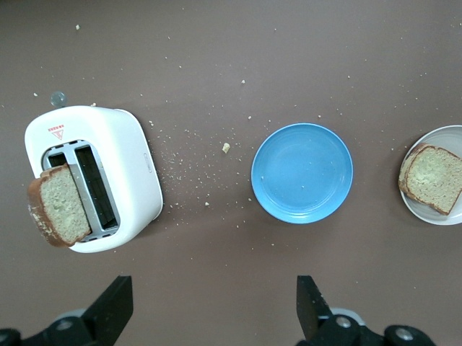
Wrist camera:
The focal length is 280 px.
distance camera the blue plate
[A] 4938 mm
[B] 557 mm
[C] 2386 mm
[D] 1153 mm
B
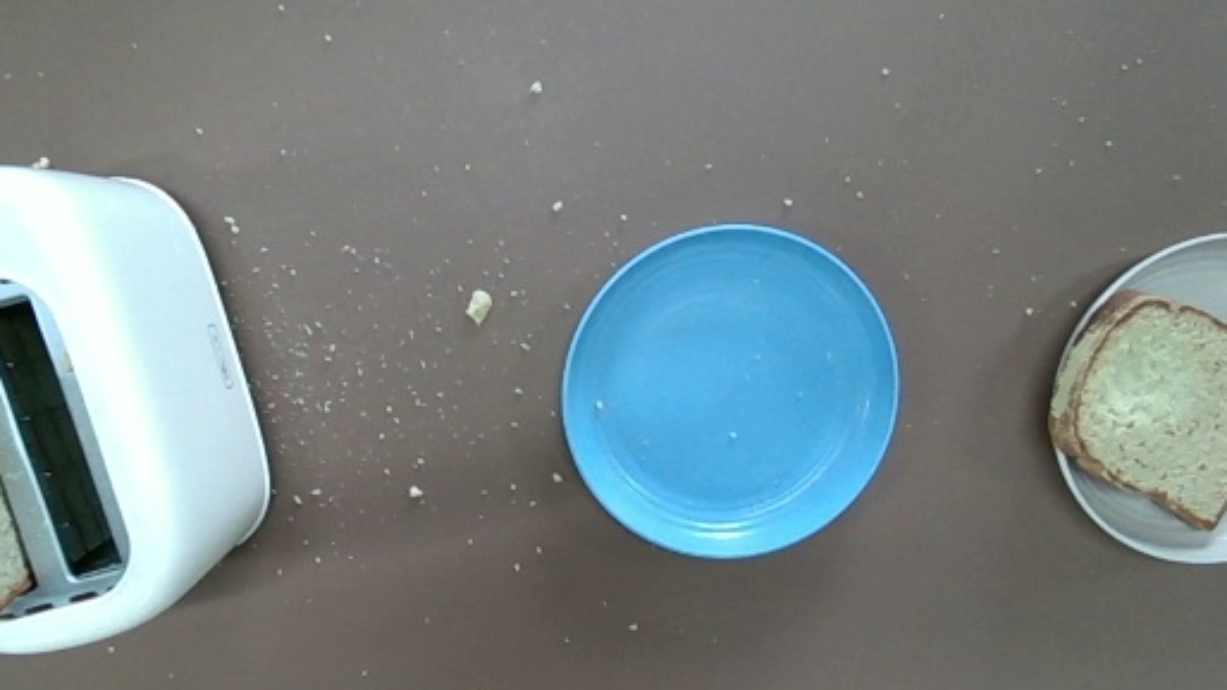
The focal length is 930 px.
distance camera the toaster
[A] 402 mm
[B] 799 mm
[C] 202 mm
A
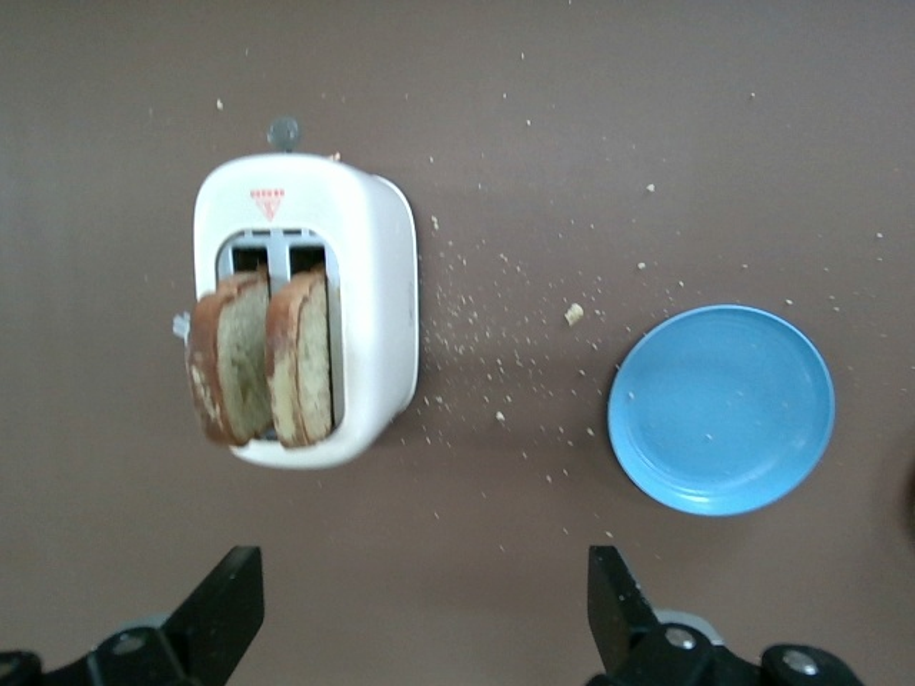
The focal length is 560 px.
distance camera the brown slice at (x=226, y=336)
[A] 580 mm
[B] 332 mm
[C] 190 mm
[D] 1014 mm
B
